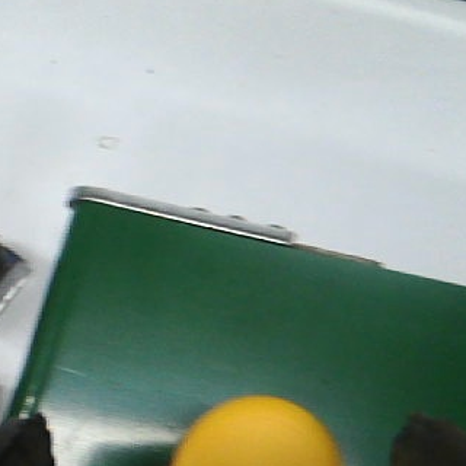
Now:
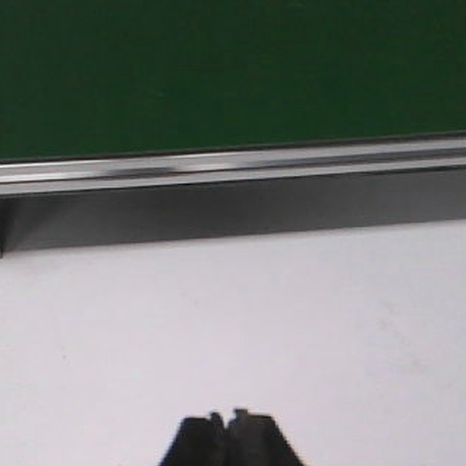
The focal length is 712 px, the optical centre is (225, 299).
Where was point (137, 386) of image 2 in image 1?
out of view
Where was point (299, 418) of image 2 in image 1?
out of view
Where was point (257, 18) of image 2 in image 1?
out of view
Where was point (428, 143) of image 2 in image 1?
out of view
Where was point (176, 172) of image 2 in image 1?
out of view
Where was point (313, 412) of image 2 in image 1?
out of view
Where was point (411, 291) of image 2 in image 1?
out of view
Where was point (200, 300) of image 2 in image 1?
out of view
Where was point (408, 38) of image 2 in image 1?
out of view
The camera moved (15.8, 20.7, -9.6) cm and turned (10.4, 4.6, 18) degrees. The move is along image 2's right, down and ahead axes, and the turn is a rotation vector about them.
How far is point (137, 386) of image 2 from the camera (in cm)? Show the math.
In image 1: out of view, so can't triangulate
Depth ≈ 32.2 cm
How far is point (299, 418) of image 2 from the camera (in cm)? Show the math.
In image 1: out of view, so can't triangulate
Depth ≈ 31.9 cm
